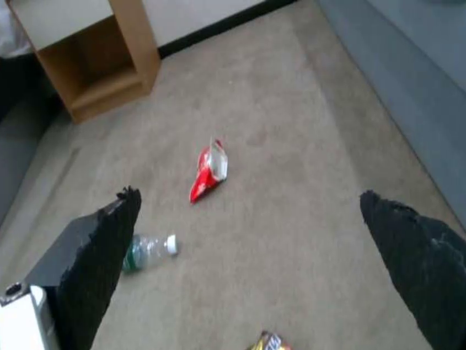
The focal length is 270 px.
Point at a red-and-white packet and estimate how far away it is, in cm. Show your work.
Location: (213, 162)
Endpoints: (197, 169), (226, 176)
Span in the image = √((226 - 197)² + (176 - 169)²) = 30 px
Physical span ≈ 7.9 cm
Depth = focal length × physical span / span in the image = 270 × 7.9 / 30 = 71.1 cm
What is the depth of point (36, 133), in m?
1.258
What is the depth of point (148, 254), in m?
0.613
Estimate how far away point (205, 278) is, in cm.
55.1
